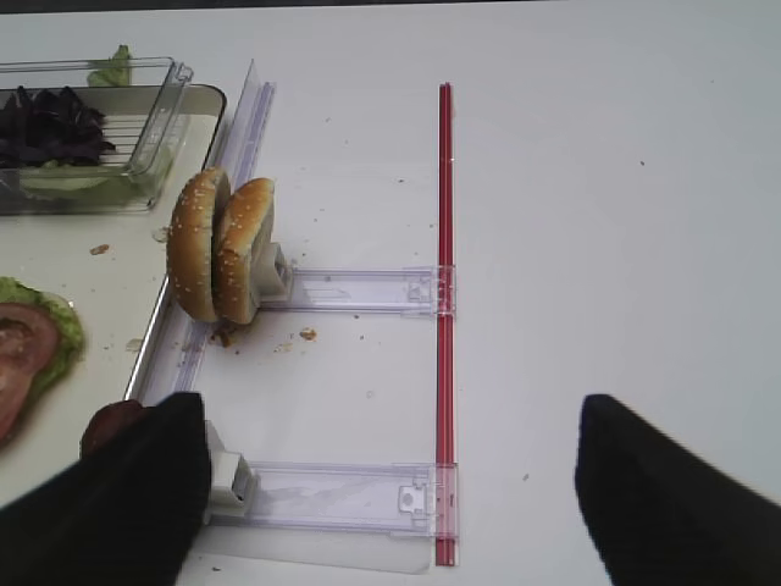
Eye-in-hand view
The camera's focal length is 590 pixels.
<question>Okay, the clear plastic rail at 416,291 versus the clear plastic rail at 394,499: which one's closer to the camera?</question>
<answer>The clear plastic rail at 394,499.</answer>
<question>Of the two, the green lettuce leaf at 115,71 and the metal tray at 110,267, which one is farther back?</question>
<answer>The green lettuce leaf.</answer>
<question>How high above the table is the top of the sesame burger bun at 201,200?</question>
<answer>Approx. 4.0 inches.</answer>
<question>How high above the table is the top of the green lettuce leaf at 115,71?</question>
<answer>Approx. 1.4 inches.</answer>
